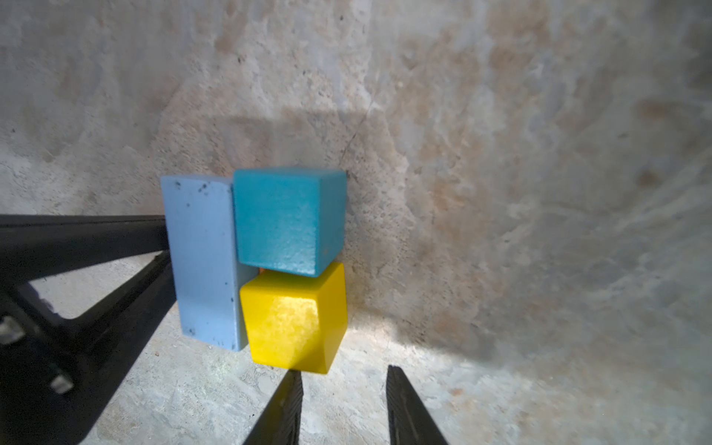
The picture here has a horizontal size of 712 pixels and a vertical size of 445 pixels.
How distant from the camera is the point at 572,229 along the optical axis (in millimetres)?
81

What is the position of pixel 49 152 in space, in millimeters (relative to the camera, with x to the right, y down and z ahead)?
(-165, -47, 141)

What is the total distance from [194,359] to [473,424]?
15.3 cm

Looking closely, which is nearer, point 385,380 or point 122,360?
point 122,360

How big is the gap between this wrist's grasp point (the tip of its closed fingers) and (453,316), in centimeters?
5.0

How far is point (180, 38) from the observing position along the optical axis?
10.2 cm

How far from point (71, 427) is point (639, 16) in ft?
0.64

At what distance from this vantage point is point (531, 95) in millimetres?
75

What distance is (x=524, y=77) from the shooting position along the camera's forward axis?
0.07 meters

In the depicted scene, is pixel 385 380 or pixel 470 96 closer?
pixel 470 96

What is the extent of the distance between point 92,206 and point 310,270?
5.88 inches

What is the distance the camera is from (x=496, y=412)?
0.345ft

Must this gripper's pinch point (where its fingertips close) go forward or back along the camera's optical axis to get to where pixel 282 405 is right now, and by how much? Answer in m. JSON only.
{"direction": "back", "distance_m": 0.021}

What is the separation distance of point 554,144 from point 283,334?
104 millimetres

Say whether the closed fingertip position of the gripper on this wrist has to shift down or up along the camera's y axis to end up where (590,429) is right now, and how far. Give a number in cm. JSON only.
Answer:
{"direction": "down", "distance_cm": 1.7}

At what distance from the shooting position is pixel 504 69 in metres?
0.07

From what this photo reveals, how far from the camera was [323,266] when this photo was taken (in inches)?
3.17

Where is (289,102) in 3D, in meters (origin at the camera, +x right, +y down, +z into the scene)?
(-0.021, -0.049, 0.096)

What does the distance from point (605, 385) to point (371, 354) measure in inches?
3.37

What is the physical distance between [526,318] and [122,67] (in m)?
0.20

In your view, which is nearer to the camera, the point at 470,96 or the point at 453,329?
the point at 470,96

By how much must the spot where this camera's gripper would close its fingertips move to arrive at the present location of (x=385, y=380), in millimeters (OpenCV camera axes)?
(21, 11, 22)

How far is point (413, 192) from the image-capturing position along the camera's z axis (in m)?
0.09

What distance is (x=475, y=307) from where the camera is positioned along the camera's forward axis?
96 mm

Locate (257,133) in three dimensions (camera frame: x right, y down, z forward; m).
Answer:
(-0.035, -0.041, 0.103)
